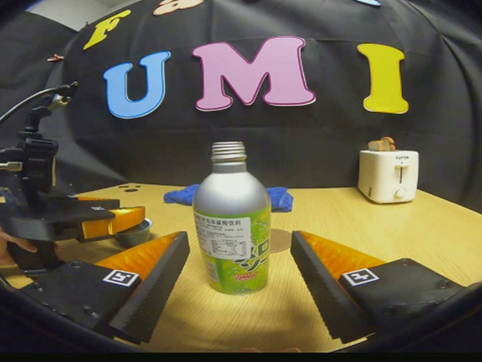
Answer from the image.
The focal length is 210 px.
If the coaster at (280, 236) were picked up and set down at the blue towel at (176, 195), it would have traveled across the image to the left.
Pushing the bottle at (231, 201) to the coaster at (280, 236) moves it, in depth from the camera, farther
Pushing the bottle at (231, 201) to the blue towel at (176, 195) moves it, in depth from the camera, farther
